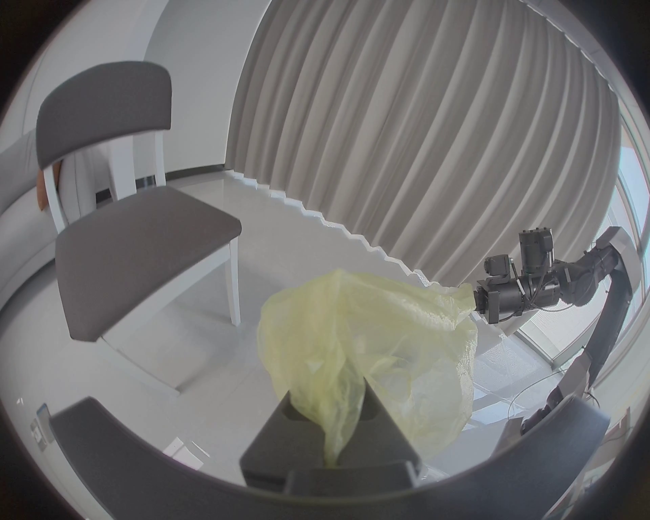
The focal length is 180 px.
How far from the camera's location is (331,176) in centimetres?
134.0

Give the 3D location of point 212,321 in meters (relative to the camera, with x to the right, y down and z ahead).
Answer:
(-0.443, 0.236, 0.597)

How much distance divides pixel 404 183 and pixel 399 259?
1.998 feet

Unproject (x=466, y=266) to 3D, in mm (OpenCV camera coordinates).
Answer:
(1028, 37, 1057)

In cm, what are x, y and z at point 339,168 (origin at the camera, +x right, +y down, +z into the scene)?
(10.9, -71.5, 125.9)

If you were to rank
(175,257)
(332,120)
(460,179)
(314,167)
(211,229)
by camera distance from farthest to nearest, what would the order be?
(314,167) > (332,120) > (460,179) > (211,229) > (175,257)

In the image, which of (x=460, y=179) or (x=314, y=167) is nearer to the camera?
(x=460, y=179)

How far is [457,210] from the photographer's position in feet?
3.160

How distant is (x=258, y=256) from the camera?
3.106 ft

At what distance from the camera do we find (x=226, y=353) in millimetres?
530

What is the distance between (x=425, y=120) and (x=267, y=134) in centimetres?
129.5

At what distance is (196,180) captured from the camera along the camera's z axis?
1.416 metres

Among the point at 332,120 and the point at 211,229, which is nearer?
the point at 211,229

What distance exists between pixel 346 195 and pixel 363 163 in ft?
0.941

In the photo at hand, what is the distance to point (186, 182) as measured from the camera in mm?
1326

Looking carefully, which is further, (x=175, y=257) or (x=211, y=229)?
(x=211, y=229)

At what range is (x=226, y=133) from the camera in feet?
4.840

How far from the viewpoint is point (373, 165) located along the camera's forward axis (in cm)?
115.2

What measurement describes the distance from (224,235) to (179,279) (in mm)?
126

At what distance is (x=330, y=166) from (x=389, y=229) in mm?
682

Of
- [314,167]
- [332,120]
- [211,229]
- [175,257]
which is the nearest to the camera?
[175,257]

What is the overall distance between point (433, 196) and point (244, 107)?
6.275 ft

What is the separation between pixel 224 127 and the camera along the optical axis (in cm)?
140.6
